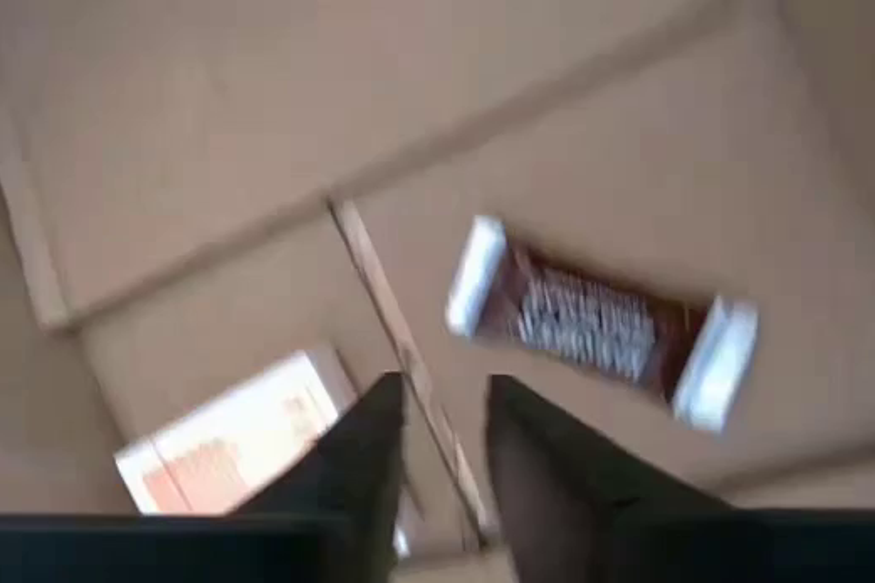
Relative to my gripper, is the orange-and-white card seen at (239, 439) on the left or the right?
Answer:
Left.
Do you know how far the fingertips are from the brown candy bar seen at (598, 330), in centimeters?
Answer:
About 7cm.
What is the forward (approach-axis) distance from the jaw tips to the orange-and-white card seen at (239, 439), in centimeters?
Answer:
About 8cm.
